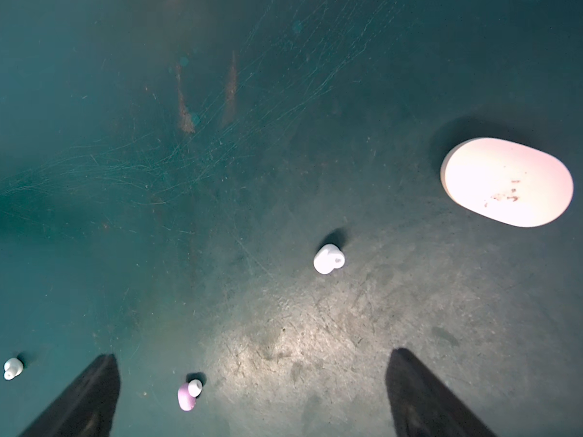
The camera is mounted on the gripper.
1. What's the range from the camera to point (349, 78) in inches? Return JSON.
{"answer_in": 8.9}
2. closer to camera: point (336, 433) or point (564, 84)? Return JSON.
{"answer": "point (564, 84)"}
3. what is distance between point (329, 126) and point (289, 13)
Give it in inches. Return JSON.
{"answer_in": 3.3}
